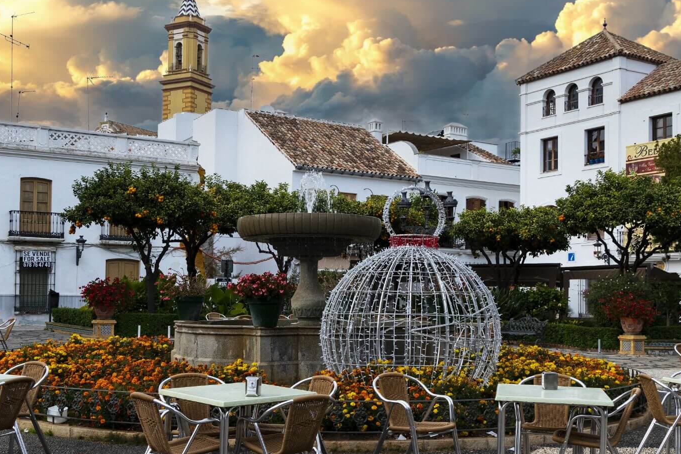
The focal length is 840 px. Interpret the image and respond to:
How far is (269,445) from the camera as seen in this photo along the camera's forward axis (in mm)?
6423

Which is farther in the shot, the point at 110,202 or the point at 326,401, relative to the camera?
the point at 110,202

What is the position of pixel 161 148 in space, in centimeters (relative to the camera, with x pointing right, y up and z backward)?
(-676, 296, -3187)

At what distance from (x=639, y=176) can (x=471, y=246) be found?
22.1ft

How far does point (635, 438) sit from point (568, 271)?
17744 mm

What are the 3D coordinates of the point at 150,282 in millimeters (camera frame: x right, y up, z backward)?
(-5080, -1490, -22556)

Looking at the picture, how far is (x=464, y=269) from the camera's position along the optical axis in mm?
9632

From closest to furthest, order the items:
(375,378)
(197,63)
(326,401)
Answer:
(326,401) < (375,378) < (197,63)

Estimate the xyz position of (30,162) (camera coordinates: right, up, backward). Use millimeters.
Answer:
(-10875, 2255, -29593)

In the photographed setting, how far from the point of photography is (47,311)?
29.2m

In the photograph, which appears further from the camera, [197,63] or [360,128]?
[197,63]

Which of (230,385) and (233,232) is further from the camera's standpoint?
(233,232)

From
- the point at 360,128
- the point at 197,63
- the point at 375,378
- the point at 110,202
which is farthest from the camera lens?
the point at 197,63

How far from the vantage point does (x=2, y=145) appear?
28.9 m

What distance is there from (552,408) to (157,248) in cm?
2690

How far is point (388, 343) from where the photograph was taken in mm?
11222

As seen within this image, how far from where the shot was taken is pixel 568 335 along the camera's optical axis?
69.9ft

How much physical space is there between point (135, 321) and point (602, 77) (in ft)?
66.1

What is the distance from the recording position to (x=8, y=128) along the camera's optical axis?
2938 cm

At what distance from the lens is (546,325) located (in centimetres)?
2191

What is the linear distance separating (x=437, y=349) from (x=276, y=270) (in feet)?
80.5

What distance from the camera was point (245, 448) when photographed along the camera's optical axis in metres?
6.58

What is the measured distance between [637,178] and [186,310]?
40.8 ft
